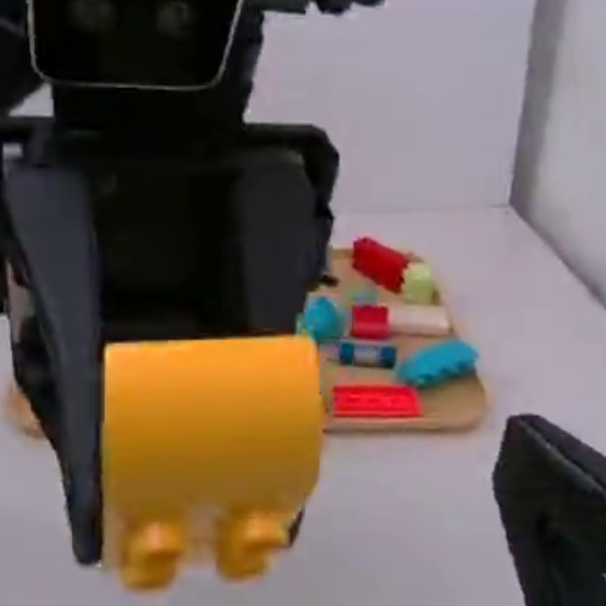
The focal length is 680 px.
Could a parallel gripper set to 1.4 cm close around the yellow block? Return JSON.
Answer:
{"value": false}
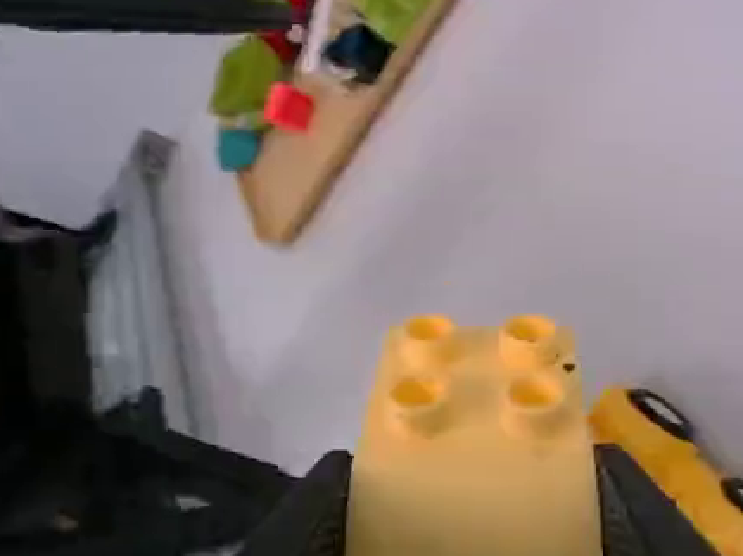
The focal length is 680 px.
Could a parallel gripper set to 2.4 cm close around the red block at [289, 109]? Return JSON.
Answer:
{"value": false}
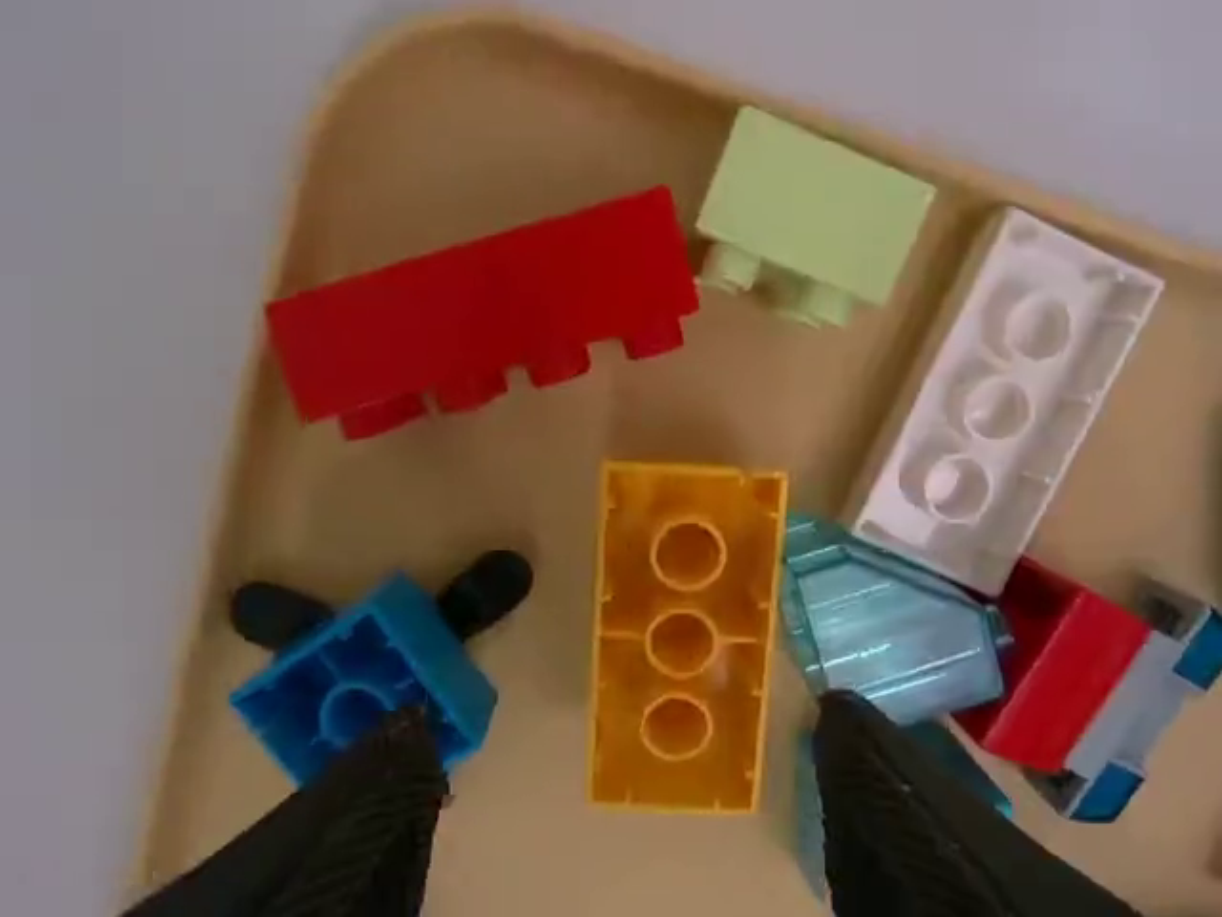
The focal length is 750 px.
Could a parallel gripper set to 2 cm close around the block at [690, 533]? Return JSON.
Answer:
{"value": false}
